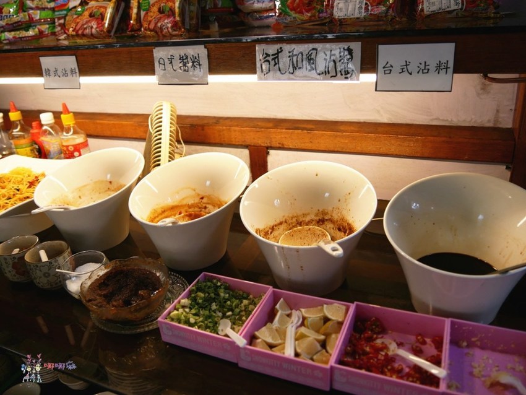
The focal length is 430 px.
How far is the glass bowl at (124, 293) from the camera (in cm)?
74.2
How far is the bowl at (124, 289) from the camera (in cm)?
74.2
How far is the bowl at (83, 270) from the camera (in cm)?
78.1
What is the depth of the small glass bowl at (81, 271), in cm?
78.1
